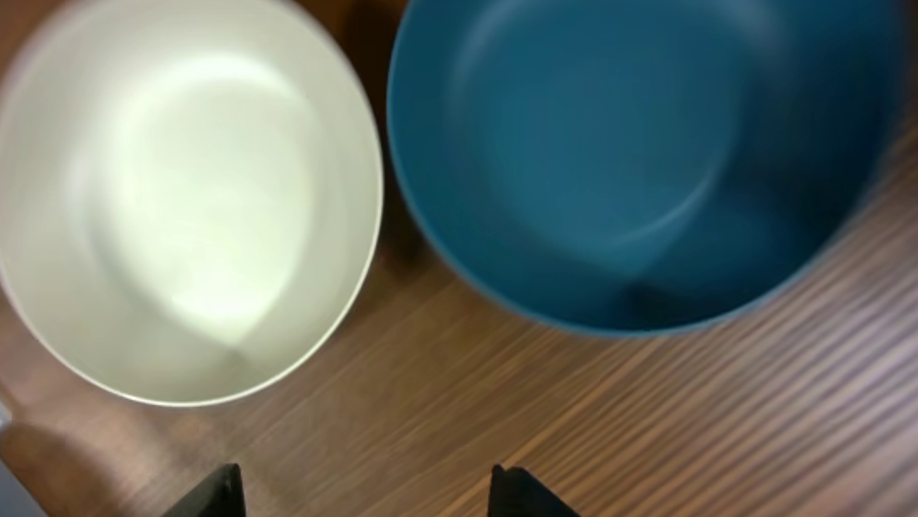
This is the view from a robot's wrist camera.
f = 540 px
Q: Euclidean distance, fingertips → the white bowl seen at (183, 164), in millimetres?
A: Roughly 254 millimetres.
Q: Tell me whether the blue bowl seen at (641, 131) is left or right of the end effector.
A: Right.
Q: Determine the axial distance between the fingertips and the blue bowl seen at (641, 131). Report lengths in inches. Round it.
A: Roughly 8 inches.
